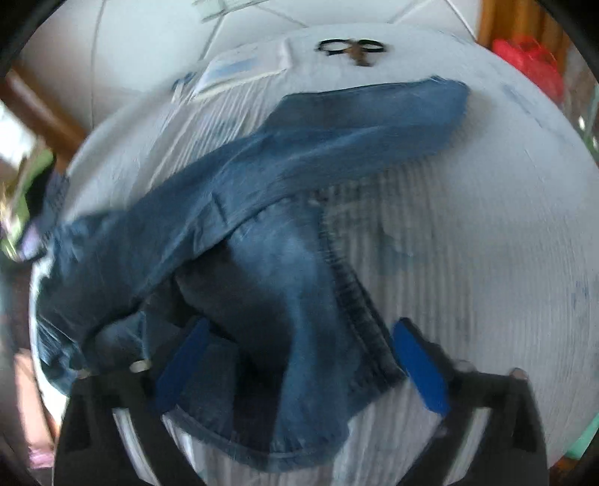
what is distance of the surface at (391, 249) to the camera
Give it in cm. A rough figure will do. 16 cm.
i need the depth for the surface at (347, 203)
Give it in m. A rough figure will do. 0.18 m.
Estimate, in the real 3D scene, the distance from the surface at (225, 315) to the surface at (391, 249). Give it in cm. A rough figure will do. 13 cm.
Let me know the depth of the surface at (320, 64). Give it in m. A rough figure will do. 0.26 m.
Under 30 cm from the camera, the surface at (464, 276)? Yes.
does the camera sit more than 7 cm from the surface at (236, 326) Yes.
